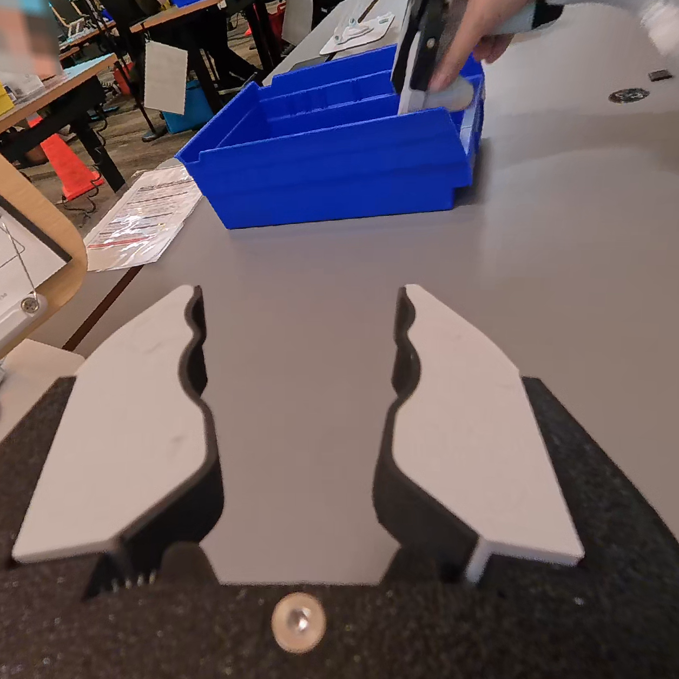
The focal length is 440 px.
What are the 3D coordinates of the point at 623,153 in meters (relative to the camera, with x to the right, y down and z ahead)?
(0.253, -0.171, 0.416)

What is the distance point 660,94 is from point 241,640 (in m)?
0.610

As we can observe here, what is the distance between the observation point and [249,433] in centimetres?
30.2

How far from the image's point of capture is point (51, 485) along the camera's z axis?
65mm

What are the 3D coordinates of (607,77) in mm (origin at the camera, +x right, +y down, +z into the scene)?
(309, -311, 532)

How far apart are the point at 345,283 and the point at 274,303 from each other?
6.7 cm

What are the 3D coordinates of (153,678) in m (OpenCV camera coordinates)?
(-0.020, 0.035, 0.044)

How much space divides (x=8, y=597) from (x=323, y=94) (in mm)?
612

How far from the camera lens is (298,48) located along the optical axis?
121.8cm

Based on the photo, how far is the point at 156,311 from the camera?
106mm

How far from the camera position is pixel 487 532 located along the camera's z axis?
0.065 m

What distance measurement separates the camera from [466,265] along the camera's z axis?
366 millimetres

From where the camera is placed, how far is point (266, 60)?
3734 millimetres

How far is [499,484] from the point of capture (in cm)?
7.2

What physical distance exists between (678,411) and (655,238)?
0.496 ft

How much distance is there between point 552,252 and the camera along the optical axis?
0.352 metres
